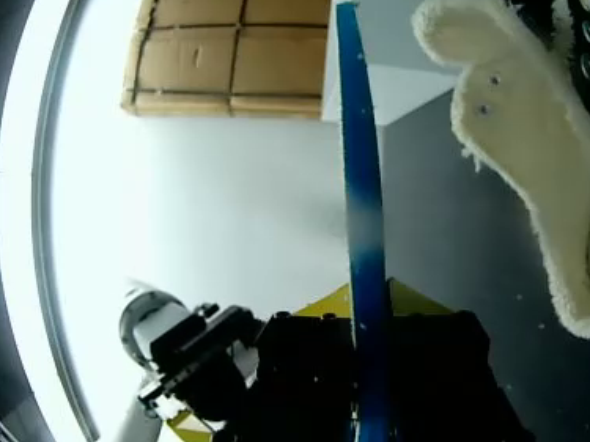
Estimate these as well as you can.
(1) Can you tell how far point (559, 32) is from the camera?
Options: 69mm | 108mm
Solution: 69mm
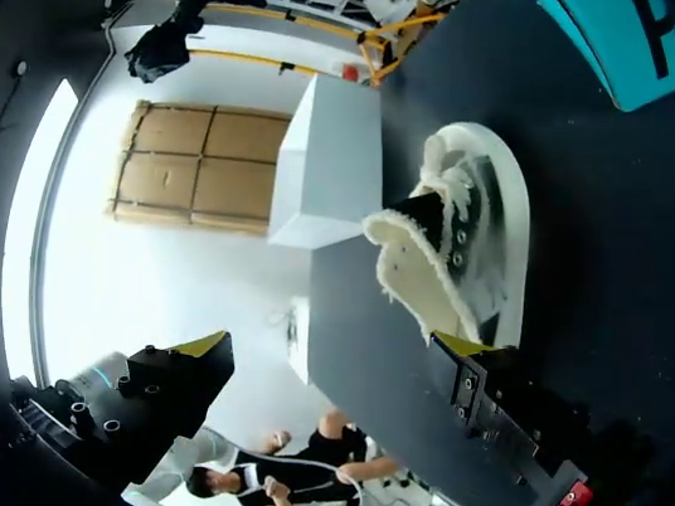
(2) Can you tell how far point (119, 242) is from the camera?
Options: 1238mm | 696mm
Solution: 1238mm
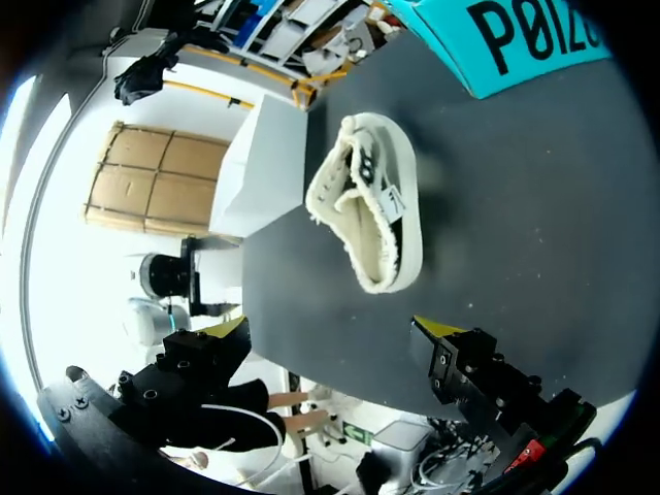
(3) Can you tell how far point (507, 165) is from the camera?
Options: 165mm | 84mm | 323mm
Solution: 165mm
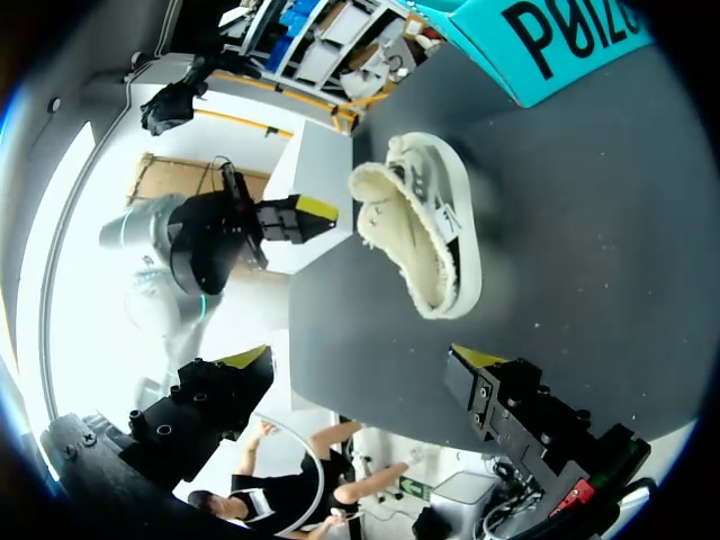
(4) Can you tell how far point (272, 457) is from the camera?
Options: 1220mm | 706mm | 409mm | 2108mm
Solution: 1220mm
